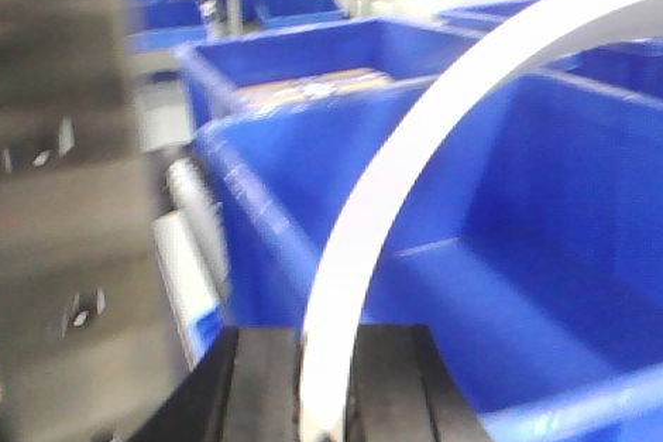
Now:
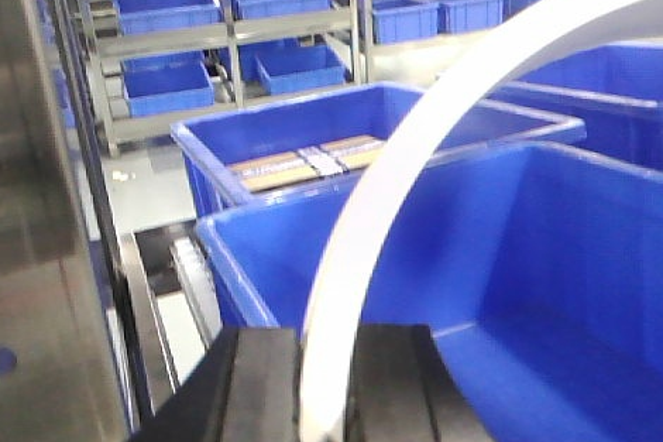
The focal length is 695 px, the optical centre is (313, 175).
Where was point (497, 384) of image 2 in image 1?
[475, 291]
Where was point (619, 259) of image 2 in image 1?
[598, 179]
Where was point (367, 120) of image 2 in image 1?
[366, 53]
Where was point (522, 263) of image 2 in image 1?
[507, 185]
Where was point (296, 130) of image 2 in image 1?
[296, 60]
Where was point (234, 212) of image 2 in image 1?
[236, 119]
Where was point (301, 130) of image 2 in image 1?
[300, 60]
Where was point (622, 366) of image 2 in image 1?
[593, 279]
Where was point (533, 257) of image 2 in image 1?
[518, 180]
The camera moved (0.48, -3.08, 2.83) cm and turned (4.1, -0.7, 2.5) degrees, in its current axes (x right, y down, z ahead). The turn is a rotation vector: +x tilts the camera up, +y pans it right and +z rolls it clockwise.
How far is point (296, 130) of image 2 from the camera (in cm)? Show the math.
Same point in image 1: (296, 60)
Lens distortion: small
Without the rotation = (296, 60) rotated by (-4.1, 0.7, -2.5) degrees = (301, 111)
Disparity in y = 111 − 130 = -19 px
Pixels from centre = 111 − 175 = -64 px
Depth = (focal length × move down − pixels from centre × move ahead) / disparity = (695 × (-3.08) − (-64) × 2.83) / (-19) = (-2140.6 − (-181.12)) / (-19) = -1959.48 / (-19) = 103.1 cm
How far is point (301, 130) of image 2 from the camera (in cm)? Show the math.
Same point in image 1: (300, 60)
Lens distortion: small
Without the rotation = (300, 60) rotated by (-4.1, 0.7, -2.5) degrees = (305, 111)
Disparity in y = 111 − 130 = -19 px
Pixels from centre = 111 − 175 = -64 px
Depth = (focal length × move down − pixels from centre × move ahead) / disparity = (695 × (-3.08) − (-64) × 2.83) / (-19) = (-2140.6 − (-181.12)) / (-19) = -1959.48 / (-19) = 103.1 cm
